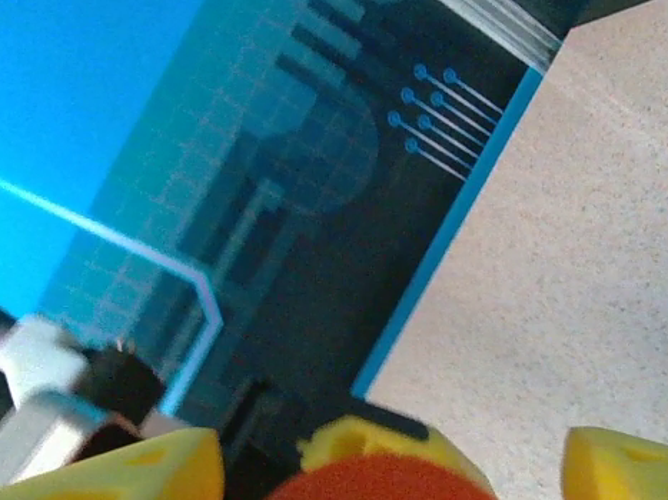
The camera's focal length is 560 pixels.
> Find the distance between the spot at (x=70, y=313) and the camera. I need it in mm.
Looking through the camera, the spot at (x=70, y=313) is about 709 mm away.
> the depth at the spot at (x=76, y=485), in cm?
The camera is separated from the spot at (x=76, y=485) by 7.4 cm.
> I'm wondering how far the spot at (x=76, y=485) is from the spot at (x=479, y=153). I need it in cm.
The spot at (x=479, y=153) and the spot at (x=76, y=485) sit about 77.0 cm from each other.
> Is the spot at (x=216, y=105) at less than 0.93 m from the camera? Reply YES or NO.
YES
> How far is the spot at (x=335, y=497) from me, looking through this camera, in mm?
In camera coordinates, the spot at (x=335, y=497) has a depth of 87 mm.
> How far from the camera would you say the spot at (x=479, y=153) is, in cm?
The camera sees the spot at (x=479, y=153) at a depth of 78.5 cm.
